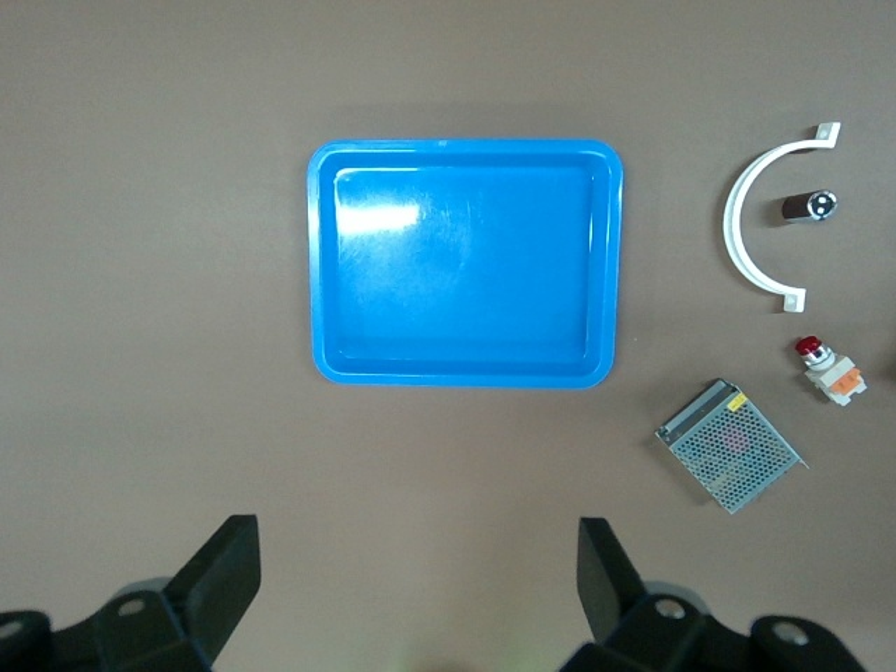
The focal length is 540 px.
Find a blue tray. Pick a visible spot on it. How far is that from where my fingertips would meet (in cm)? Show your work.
Where the fingertips would meet: pixel (418, 547), depth ≈ 16.4 cm
Blue tray: pixel (465, 255), depth ≈ 60.8 cm
Forward = object depth − fingertip depth = 60.8 − 16.4 = 44.4 cm
Right of the fingertips ≈ 2.5 cm
Down from the fingertips ≈ -15.9 cm
Total distance = √(forward² + right² + down²) = √(44.4² + 2.5² + (-15.9)²) = 47.2 cm
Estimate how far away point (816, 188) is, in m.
0.581
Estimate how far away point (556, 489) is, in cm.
64.9
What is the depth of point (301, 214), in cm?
61.0
